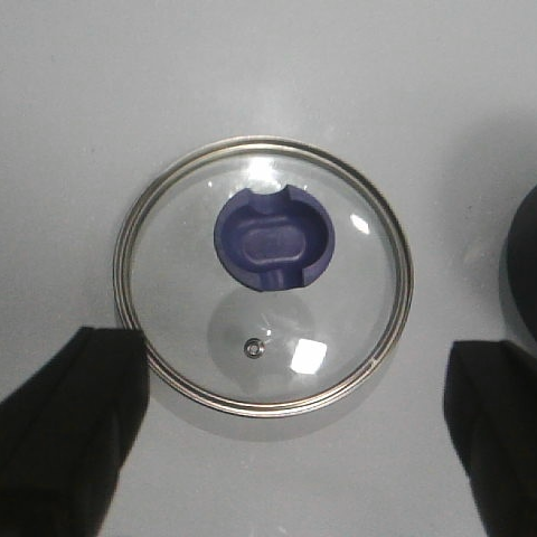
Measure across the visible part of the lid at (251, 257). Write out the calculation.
True span ~ 17.4 cm
Opposite edges: (186, 156), (341, 397)
Span in the image = sqrt((341 - 186)**2 + (397 - 156)**2) = 287 px
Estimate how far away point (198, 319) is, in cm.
31.4
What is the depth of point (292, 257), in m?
0.277
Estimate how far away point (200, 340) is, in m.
0.310
